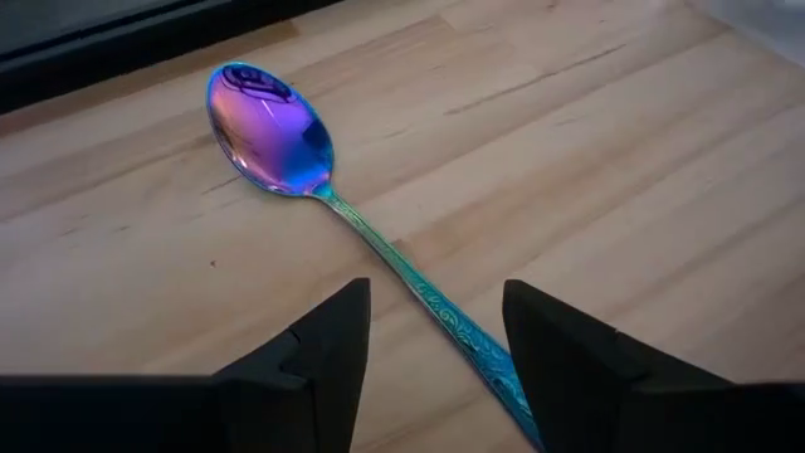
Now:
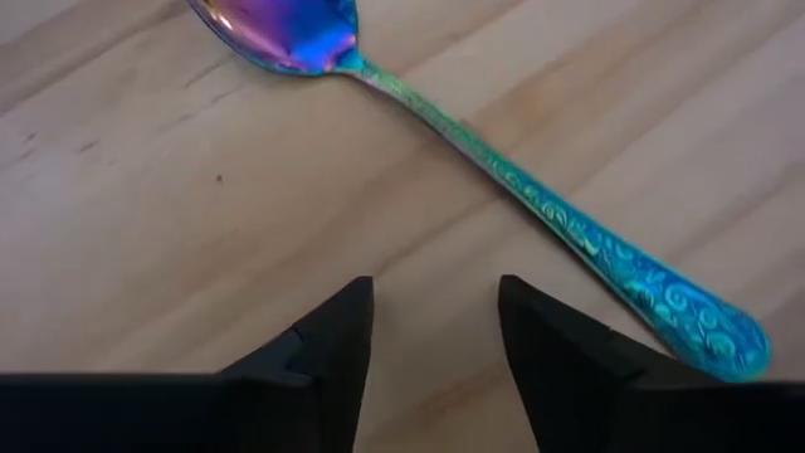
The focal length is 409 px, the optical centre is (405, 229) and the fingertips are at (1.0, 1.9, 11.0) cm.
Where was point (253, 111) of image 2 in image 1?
[248, 217]
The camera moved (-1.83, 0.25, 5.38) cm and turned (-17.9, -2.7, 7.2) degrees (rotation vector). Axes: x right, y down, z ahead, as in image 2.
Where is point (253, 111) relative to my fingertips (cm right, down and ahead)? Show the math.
In image 1: (248, 217)
Lens distortion: small
Corrected for the turn = (248, 217) rotated by (17.9, 2.7, -7.2) degrees = (254, 105)
Parallax in y = 105 − 111 = -6 px, too small to triangulate
Estimated depth ≈ 10.5 cm
Right of the camera = (x − centre x) × depth ÷ focal length = (253 − 405) × 10.5 ÷ 409 = -3.9 cm
Down from the camera = (y − centre y) × depth ÷ focal length = (111 − 229) × 10.5 ÷ 409 = -3.0 cm
Offset = (right, down, depth) − fingertips = (-3.9, -3.0, 10.5) − (1.0, 1.9, 11.0) = (-4.9, -4.9, -0.5) cm
Between the fingers? no
